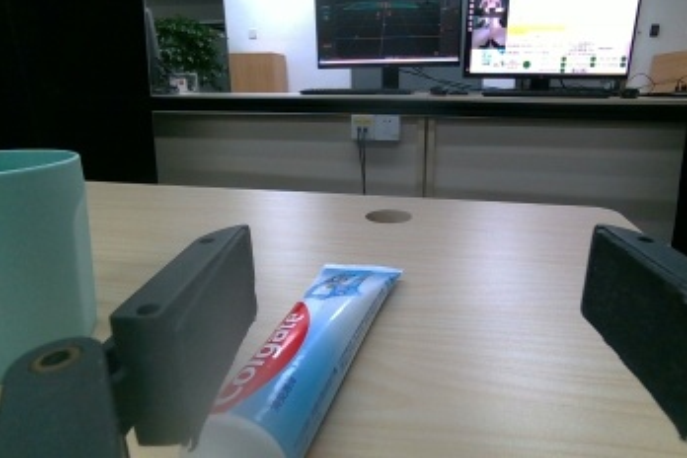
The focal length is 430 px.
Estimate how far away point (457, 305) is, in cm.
27.7
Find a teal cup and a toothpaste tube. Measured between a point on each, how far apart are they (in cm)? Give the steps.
Teal cup: pixel (18, 259), depth ≈ 19.2 cm
Toothpaste tube: pixel (305, 348), depth ≈ 17.8 cm
Difference in the image plane ≈ 13.7 cm
Depth difference = 19.2 − 17.8 = 1.4 cm
Distance = √(difference in the image plane² + depth difference²) = √(13.7² + 1.4²) = 13.8 cm
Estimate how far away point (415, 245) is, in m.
0.378
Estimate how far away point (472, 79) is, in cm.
183.6
